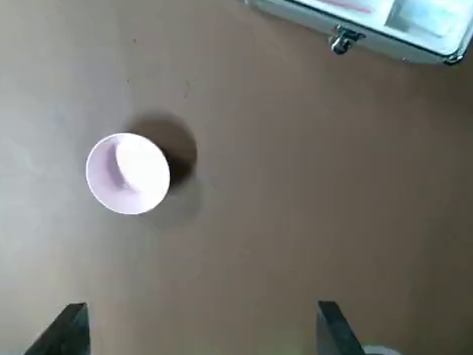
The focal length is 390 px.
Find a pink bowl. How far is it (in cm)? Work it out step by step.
Position in the image: (127, 167)
Endpoints: (127, 133), (127, 213)
Size in pixels = 213 - 133 = 80 px
Real size ≈ 11.8 cm
Depth = focal length × real size / size in pixels = 390 × 11.8 / 80 = 57.5 cm
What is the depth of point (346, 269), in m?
0.632
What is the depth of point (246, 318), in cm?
66.3
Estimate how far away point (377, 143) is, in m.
0.573
